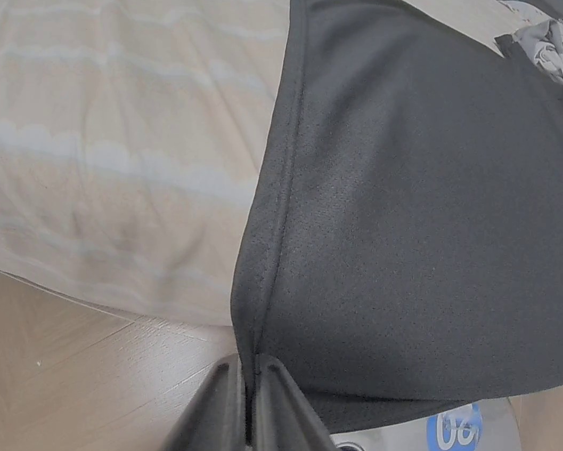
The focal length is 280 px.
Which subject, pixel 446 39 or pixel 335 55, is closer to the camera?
pixel 335 55

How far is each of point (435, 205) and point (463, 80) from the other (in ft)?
0.59

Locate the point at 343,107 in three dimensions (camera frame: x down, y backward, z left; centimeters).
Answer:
(-7.7, -17.4, -4.2)

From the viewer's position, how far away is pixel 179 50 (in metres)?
0.16

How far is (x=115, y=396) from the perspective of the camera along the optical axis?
1.247ft

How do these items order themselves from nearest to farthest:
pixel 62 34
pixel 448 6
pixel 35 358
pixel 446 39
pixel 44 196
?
pixel 44 196
pixel 62 34
pixel 446 39
pixel 35 358
pixel 448 6

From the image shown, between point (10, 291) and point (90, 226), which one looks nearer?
point (90, 226)

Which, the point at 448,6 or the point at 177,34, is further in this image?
the point at 448,6

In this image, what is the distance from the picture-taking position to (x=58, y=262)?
0.601 ft

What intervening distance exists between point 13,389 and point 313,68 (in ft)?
2.22

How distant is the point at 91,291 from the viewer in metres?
0.23

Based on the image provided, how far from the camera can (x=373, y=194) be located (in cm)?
14.7

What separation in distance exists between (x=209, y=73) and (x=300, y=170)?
9.0cm

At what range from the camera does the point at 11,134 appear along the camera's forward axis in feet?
0.36

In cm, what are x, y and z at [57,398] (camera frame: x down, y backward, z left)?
(31.5, -34.4, 38.5)

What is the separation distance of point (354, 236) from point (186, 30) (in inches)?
7.57

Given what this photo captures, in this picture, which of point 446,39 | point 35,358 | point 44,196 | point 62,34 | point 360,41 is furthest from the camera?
point 35,358

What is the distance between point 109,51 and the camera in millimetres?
146

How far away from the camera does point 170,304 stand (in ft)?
0.74

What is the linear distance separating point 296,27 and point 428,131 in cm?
14.2

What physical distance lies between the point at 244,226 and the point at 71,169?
9.9cm

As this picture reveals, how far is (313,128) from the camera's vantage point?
15.6cm

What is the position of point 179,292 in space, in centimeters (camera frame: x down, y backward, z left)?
(5.3, -20.1, 7.7)
